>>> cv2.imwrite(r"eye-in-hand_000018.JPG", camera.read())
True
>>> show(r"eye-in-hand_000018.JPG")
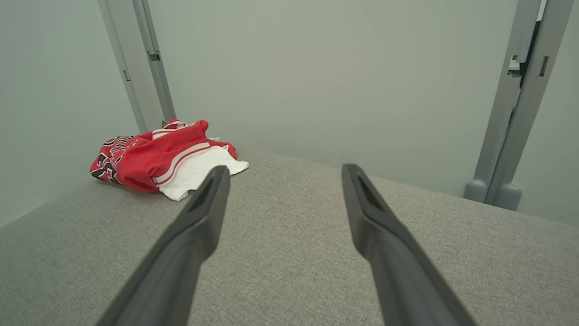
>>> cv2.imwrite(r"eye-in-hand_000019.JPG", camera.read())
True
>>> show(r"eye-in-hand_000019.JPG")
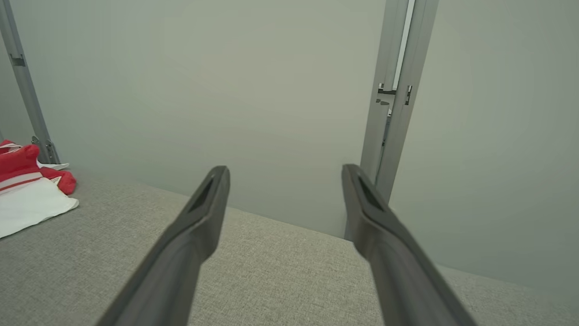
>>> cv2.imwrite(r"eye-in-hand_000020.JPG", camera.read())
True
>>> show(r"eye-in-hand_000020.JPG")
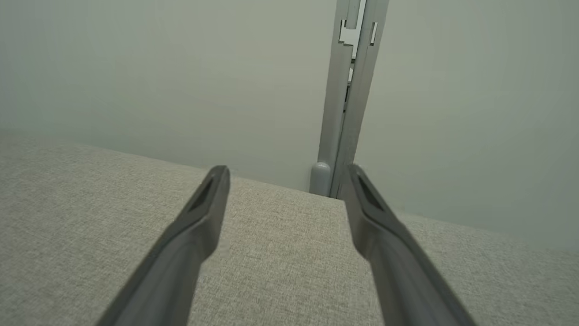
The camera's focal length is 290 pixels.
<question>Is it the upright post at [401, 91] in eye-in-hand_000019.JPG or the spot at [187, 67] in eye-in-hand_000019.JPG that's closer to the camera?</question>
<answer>Pretty sure it's the upright post at [401, 91] in eye-in-hand_000019.JPG.</answer>
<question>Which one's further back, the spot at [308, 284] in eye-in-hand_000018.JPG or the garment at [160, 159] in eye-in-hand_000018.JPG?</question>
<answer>The garment at [160, 159] in eye-in-hand_000018.JPG is more distant.</answer>
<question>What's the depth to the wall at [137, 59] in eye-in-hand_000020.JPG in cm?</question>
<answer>It's about 50.3 centimeters away.</answer>
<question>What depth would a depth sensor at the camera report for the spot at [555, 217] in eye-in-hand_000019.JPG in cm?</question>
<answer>The camera is 48.6 centimeters from the spot at [555, 217] in eye-in-hand_000019.JPG.</answer>
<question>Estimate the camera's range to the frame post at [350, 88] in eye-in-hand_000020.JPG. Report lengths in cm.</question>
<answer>Roughly 46.9 centimeters from the viewpoint.</answer>
